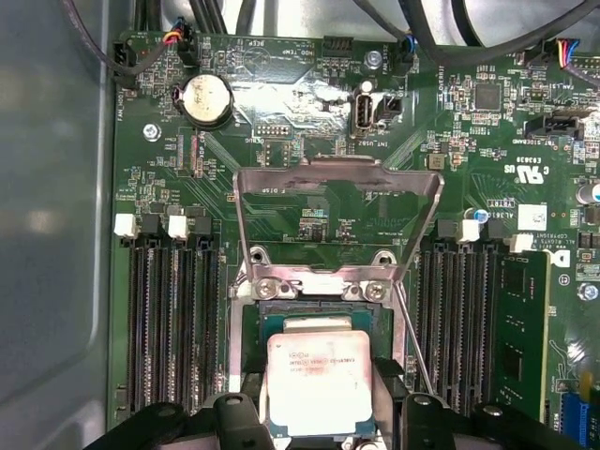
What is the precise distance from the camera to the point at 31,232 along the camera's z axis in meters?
0.116

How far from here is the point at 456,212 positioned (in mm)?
166

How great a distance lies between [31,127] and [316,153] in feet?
0.341

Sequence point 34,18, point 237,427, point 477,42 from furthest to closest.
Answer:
point 477,42
point 34,18
point 237,427

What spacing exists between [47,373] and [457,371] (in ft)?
0.532

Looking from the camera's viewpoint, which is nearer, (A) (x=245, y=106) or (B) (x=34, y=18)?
(B) (x=34, y=18)

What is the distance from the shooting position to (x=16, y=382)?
111 millimetres

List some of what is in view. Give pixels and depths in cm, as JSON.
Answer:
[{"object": "cpu", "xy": [319, 374], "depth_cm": 15.1}, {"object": "thin retention lever", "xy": [413, 341], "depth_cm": 14.8}, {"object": "open motherboard socket", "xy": [278, 307], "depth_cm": 15.9}]

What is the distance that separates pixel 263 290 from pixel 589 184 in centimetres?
15.2

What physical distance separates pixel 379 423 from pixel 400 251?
0.070 meters

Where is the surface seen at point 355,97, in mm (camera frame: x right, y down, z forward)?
(24, -56, 158)

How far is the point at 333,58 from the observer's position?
0.538 feet

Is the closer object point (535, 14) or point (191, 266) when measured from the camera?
point (191, 266)

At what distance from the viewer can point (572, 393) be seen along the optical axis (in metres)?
0.167

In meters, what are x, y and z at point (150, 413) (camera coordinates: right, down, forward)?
(-0.039, 0.048, 0.097)

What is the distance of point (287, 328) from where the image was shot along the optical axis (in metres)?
0.157

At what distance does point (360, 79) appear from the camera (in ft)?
0.540

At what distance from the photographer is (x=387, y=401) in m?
0.120
